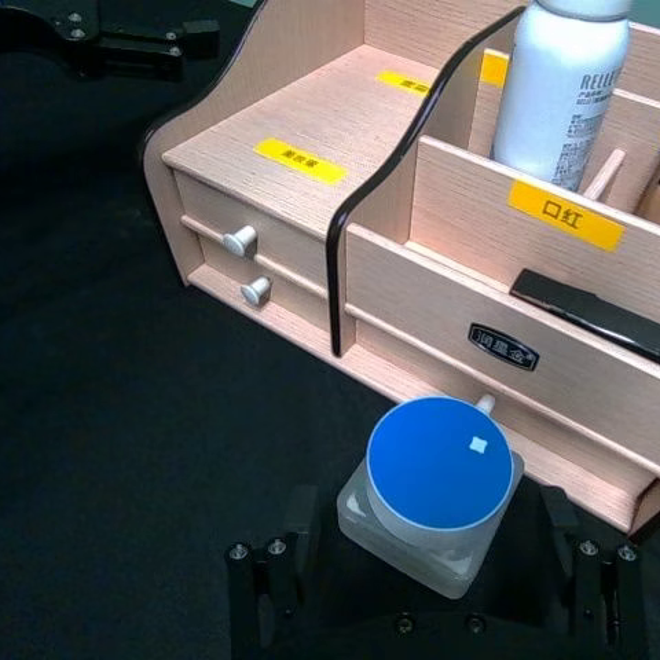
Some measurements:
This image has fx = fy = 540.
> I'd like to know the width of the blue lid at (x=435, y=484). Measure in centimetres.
5.2 cm.
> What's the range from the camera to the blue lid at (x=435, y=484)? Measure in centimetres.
19.1 cm.
